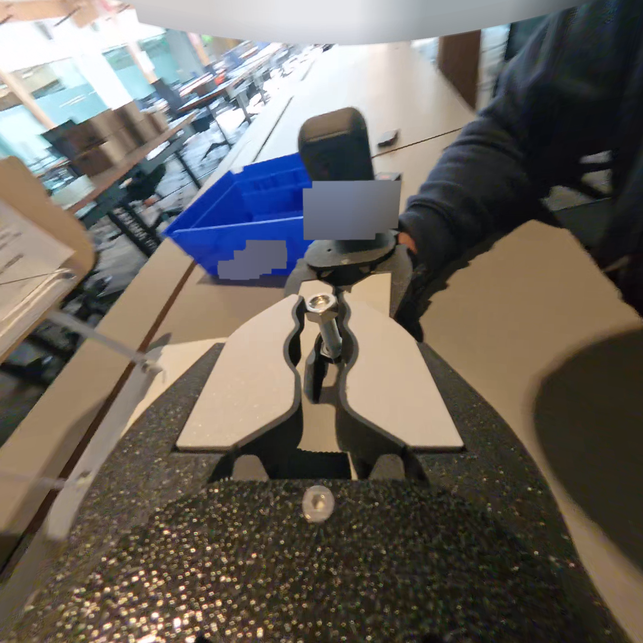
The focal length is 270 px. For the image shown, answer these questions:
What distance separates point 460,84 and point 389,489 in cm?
187.0

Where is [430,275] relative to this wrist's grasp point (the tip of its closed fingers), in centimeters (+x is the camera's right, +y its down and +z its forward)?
(12.7, -4.1, 17.0)

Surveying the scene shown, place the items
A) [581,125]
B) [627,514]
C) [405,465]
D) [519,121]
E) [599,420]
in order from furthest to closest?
[519,121], [581,125], [599,420], [627,514], [405,465]

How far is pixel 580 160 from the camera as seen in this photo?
0.943 feet

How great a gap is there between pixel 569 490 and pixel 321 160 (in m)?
0.27

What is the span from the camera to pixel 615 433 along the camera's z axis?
18.7 cm

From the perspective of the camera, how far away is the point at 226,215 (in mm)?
541

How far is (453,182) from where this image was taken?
0.29m

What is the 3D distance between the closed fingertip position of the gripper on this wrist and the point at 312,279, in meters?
0.07

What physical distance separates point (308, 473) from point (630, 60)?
16.01 inches

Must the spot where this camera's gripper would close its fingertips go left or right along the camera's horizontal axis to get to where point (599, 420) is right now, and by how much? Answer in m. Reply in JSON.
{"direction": "right", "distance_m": 0.200}

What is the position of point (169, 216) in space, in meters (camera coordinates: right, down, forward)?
(-1.583, -1.097, 2.811)

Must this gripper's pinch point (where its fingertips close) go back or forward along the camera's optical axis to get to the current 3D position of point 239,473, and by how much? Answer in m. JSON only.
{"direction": "back", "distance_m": 0.086}

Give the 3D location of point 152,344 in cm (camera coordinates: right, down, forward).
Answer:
(-27.1, 3.7, 43.1)

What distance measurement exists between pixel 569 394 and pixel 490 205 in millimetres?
202

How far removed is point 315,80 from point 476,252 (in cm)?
168.5

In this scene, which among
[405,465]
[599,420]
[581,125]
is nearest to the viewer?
[405,465]

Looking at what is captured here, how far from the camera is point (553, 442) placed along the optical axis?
194 millimetres

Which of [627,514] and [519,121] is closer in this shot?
[627,514]

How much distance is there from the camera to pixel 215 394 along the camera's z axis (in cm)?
7.5

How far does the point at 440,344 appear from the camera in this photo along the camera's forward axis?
27.1cm

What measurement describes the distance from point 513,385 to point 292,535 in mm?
247

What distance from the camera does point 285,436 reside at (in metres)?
0.07

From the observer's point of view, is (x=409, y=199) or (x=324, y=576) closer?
(x=324, y=576)

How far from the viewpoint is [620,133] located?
0.23 m

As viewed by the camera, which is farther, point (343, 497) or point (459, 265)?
point (459, 265)

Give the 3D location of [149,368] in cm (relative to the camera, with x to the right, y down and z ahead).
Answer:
(-22.9, 6.3, 35.9)
